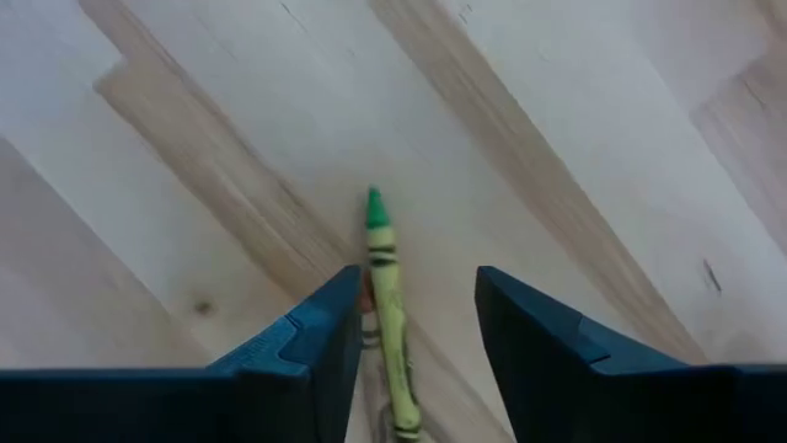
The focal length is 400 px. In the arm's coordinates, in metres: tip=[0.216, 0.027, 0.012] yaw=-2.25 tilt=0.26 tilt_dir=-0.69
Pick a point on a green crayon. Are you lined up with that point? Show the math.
Green crayon: pixel (384, 283)
Spot straight below the gripper: (423, 269)
Offset right in the picture: about -0.013 m
Offset up in the picture: about -0.004 m
Picture right, in the arm's axes = (cos(yaw), sin(yaw)) = (cos(-2.25), sin(-2.25)) = (-0.628, -0.778)
Picture up, in the arm's axes = (-sin(yaw), cos(yaw)) = (0.778, -0.628)
Move = offset right * picture right + offset up * picture up = -0.013 * (-0.628, -0.778) + (-0.004) * (0.778, -0.628) = (0.005, 0.013) m
New position = tip + move = (0.216, 0.027) + (0.005, 0.013) = (0.221, 0.040) m
Distance to move = sqrt(0.005^2 + 0.013^2) = 0.014 m
Lined up (within 0.02 m)? 0.014 < 0.02, so yes
